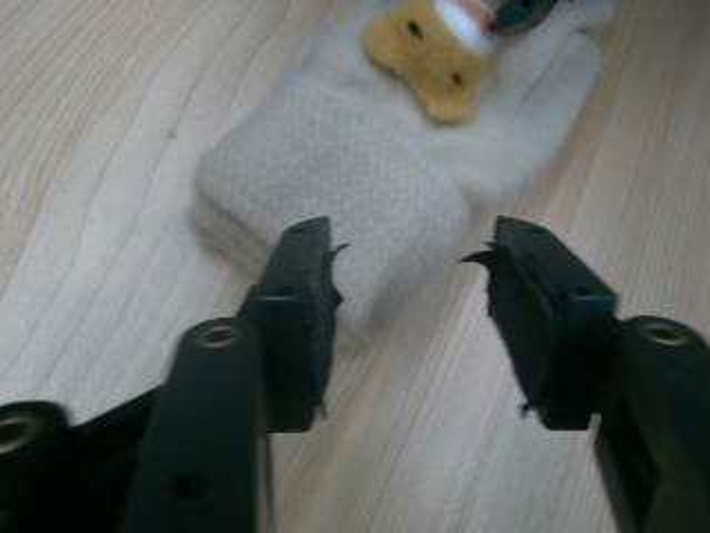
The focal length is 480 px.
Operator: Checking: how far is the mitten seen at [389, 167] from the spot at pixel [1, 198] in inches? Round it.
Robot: 5 inches
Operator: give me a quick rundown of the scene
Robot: A pale knitted glove lies on a light wood-grain surface, with a small fuzzy yellow-brown animal-like figure on top of it. Two dark gripper jaws are open in the foreground. The image is a bit blurry.
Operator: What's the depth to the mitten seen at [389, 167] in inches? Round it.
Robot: 5 inches
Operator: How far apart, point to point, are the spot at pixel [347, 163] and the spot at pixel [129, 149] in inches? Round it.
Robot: 4 inches
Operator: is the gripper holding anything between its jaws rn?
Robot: No, the jaws are open.
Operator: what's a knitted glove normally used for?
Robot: It's worn on the hand to keep it warm.
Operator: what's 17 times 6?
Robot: 102
